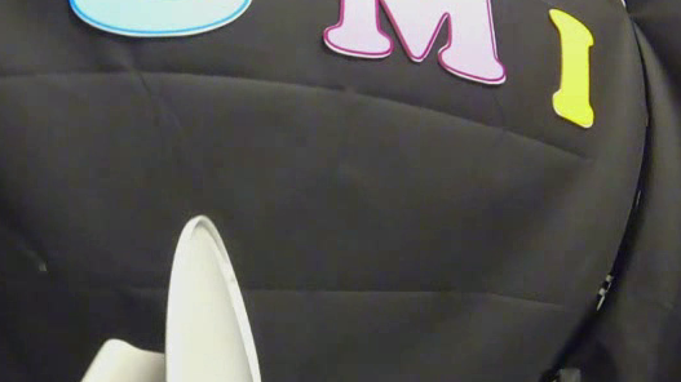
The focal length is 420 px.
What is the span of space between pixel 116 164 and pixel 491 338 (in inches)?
35.71

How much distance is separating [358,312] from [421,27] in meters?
0.612

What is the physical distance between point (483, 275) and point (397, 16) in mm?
592

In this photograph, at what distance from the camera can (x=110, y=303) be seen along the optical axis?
622mm

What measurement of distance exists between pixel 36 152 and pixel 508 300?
39.36 inches

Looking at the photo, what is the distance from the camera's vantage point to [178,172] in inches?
24.45

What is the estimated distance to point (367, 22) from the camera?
66.8 centimetres

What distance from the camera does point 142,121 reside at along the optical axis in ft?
1.920

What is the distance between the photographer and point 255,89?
63.5cm

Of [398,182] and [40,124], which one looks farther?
[398,182]

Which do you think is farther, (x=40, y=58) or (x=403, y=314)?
(x=403, y=314)

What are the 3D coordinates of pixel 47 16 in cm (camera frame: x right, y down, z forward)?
(-39.9, -34.5, 49.3)

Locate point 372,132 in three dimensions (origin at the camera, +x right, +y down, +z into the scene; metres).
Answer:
(0.059, -0.113, 0.713)

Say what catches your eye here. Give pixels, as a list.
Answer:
- toilet lid (212, 338)

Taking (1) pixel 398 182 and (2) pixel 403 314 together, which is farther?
(2) pixel 403 314

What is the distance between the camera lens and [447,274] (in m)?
0.832

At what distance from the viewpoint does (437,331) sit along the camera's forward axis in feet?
2.839

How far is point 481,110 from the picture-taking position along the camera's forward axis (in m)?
0.771
